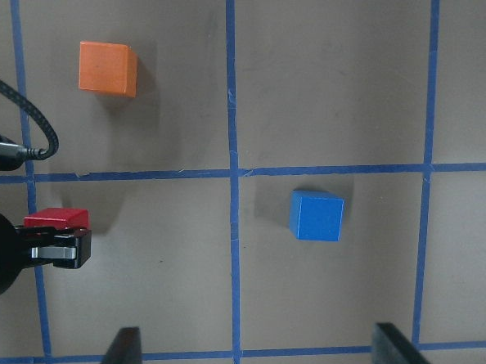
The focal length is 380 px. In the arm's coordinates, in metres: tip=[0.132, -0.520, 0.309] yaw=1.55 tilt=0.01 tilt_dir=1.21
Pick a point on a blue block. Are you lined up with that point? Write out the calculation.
Blue block: at (316, 213)
Where the gripper would land: (233, 218)
Offset right in the picture ~ 0.092 m
Offset up in the picture ~ 0.012 m
Picture right, in the arm's axes = (cos(yaw), sin(yaw)) = (cos(1.55), sin(1.55)) = (0.021, 1.000)
Picture up, in the arm's axes = (-sin(yaw), cos(yaw)) = (-1.000, 0.021)
Move = offset right * picture right + offset up * picture up = 0.092 * (0.021, 1.000) + 0.012 * (-1.000, 0.021) = (-0.010, 0.092) m
Goal = tip + move = (0.132, -0.520) + (-0.010, 0.092) = (0.122, -0.428) m
Length of the move = sqrt((-0.010)**2 + 0.092**2) = 0.093 m
Lined up (within 0.02 m)? 0.093 >= 0.02, so no
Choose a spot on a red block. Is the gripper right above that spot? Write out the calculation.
Red block: at (61, 218)
Where the gripper would land: (233, 218)
Offset right in the picture ~ -0.182 m
Offset up in the picture ~ 0.014 m
Picture right, in the arm's axes = (cos(yaw), sin(yaw)) = (cos(1.55), sin(1.55)) = (0.021, 1.000)
Picture up, in the arm's axes = (-sin(yaw), cos(yaw)) = (-1.000, 0.021)
Move = offset right * picture right + offset up * picture up = -0.182 * (0.021, 1.000) + 0.014 * (-1.000, 0.021) = (-0.018, -0.182) m
Goal = tip + move = (0.132, -0.520) + (-0.018, -0.182) = (0.114, -0.702) m
Length of the move = sqrt((-0.018)**2 + (-0.182)**2) = 0.183 m
Lined up (within 0.02 m)? 0.183 >= 0.02, so no
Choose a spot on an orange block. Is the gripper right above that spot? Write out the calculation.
Orange block: at (106, 65)
Where the gripper would land: (233, 218)
Offset right in the picture ~ -0.130 m
Offset up in the picture ~ 0.172 m
Picture right, in the arm's axes = (cos(yaw), sin(yaw)) = (cos(1.55), sin(1.55)) = (0.021, 1.000)
Picture up, in the arm's axes = (-sin(yaw), cos(yaw)) = (-1.000, 0.021)
Move = offset right * picture right + offset up * picture up = -0.130 * (0.021, 1.000) + 0.172 * (-1.000, 0.021) = (-0.175, -0.126) m
Goal = tip + move = (0.132, -0.520) + (-0.175, -0.126) = (-0.043, -0.646) m
Length of the move = sqrt((-0.175)**2 + (-0.126)**2) = 0.216 m
Lined up (within 0.02 m)? 0.216 >= 0.02, so no
